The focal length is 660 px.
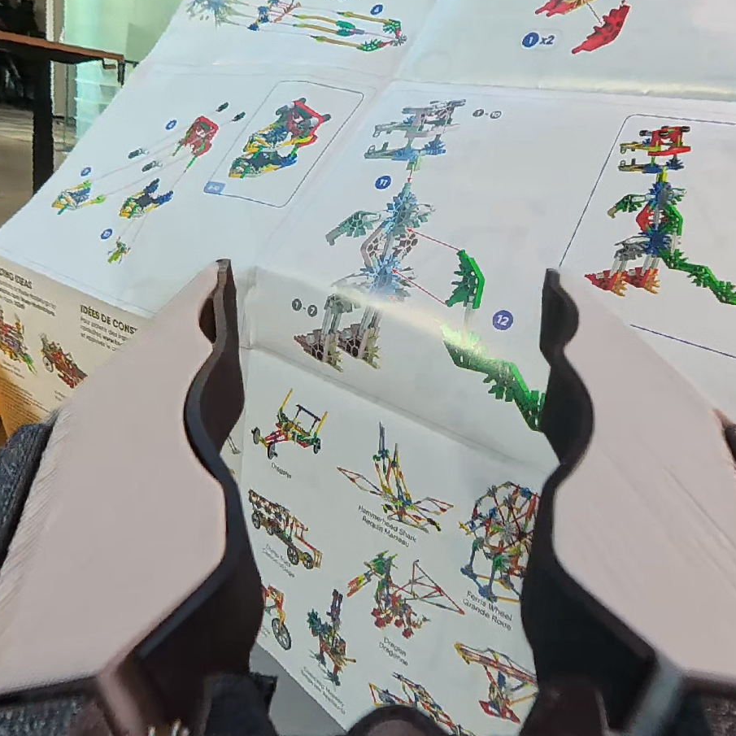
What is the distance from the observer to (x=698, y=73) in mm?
219

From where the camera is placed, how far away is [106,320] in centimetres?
30.7

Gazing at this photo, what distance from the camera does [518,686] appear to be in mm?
227

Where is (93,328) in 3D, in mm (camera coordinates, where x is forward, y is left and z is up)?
(315, 128, 20)

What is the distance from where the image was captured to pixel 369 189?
0.853ft

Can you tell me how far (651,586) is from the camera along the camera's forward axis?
0.070 meters

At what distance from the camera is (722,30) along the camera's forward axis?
0.220 metres

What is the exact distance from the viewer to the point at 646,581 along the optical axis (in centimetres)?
7.0

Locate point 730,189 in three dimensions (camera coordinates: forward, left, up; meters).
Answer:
(0.200, -0.116, 0.057)

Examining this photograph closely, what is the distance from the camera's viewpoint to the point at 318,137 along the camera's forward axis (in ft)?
0.946

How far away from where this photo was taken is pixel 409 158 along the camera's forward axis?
259 mm
